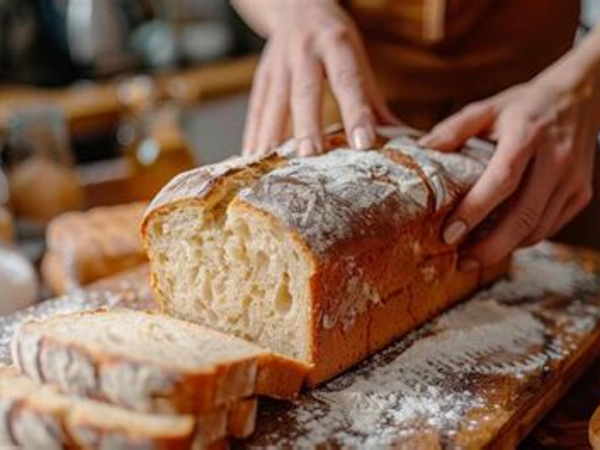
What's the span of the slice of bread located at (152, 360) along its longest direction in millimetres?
135
